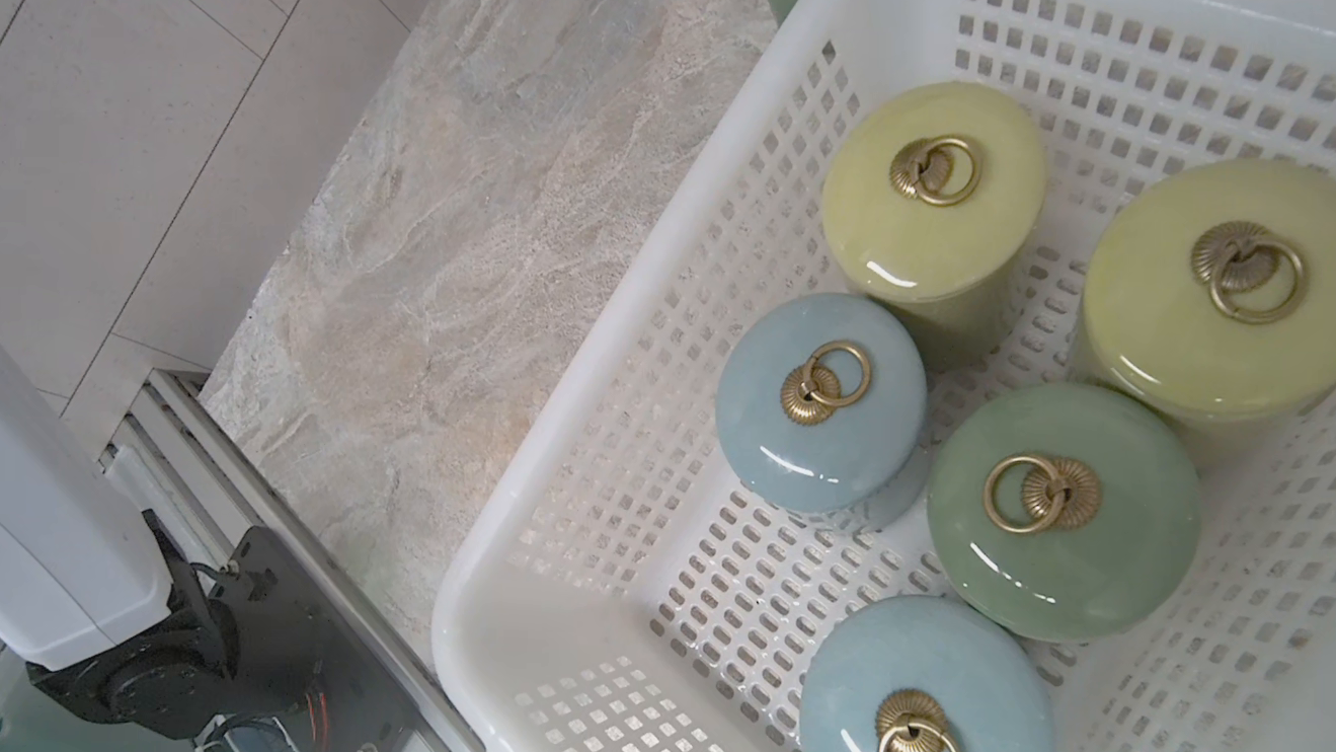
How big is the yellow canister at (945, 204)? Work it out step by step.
True size: about 8.1 cm
Opposite edges: (867, 116), (1011, 279)
Size in the image = sqrt((1011 - 867)^2 + (279 - 116)^2) = 217 px
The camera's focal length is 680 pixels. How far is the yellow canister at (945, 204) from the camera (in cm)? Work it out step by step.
Depth = focal length * true size / size in the image = 680 * 8.1 / 217 = 25.4 cm
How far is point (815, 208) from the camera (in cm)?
32.4
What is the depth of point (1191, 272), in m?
0.212
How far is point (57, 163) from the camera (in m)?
0.493
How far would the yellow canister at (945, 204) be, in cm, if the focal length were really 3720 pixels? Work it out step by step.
Depth = focal length * true size / size in the image = 3720 * 8.1 / 217 = 138.9 cm
